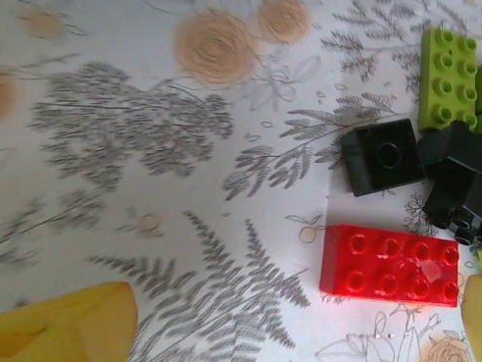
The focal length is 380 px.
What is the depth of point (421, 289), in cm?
17.4
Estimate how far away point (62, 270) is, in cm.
15.5
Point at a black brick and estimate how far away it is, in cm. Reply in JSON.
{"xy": [471, 207], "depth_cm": 18.0}
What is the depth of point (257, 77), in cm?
19.7
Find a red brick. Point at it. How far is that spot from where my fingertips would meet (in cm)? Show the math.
Where the fingertips would meet: at (298, 298), depth ≈ 9.4 cm
Red brick: at (391, 263), depth ≈ 17.5 cm
Forward = object depth - fingertip depth = 17.5 - 9.4 = 8.1 cm
Right of the fingertips ≈ 4.4 cm
Down from the fingertips ≈ 1.4 cm
Total distance = sqrt(forward^2 + right^2 + down^2) = sqrt(8.1^2 + 4.4^2 + 1.4^2) = 9.3 cm
